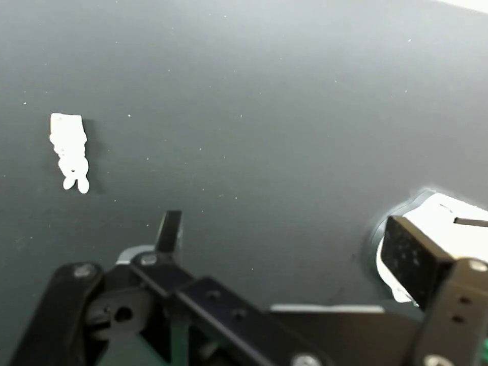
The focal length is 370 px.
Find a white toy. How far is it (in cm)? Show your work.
Location: (67, 128)
Opposite edges: (66, 115), (71, 187)
Apparent size = √((71 - 66)² + (187 - 115)²) = 72 px
Actual size ≈ 9.3 cm
Depth = focal length × actual size / apparent size = 370 × 9.3 / 72 = 47.8 cm
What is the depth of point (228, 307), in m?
0.088
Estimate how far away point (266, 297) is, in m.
0.591
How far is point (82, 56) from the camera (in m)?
0.440
